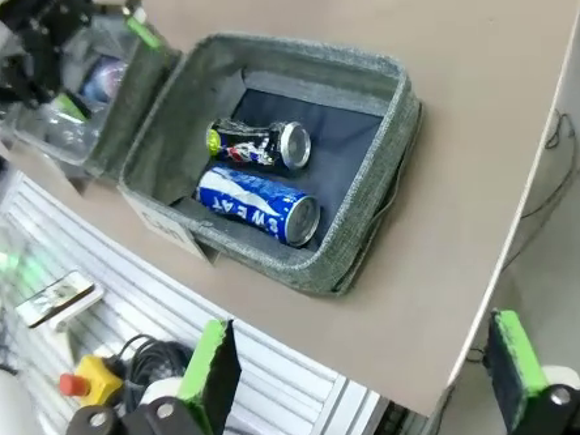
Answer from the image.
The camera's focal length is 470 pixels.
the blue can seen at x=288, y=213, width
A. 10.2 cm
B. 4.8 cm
B
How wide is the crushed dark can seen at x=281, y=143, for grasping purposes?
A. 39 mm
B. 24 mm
A
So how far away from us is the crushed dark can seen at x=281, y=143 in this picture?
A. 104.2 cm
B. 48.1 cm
B
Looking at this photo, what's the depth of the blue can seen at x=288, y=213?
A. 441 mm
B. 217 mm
A
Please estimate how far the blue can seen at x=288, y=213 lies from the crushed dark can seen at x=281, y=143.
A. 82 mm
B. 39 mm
A
